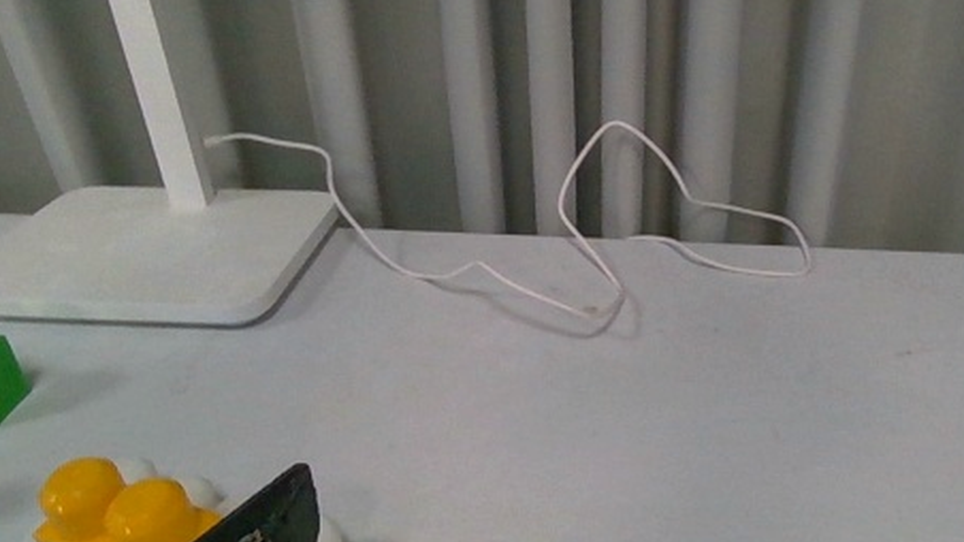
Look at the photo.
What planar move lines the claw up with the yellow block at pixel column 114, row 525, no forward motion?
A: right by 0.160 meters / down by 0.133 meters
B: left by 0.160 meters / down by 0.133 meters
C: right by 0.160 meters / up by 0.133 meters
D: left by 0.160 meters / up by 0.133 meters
B: left by 0.160 meters / down by 0.133 meters
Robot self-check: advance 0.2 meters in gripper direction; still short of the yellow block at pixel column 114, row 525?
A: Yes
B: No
B: No
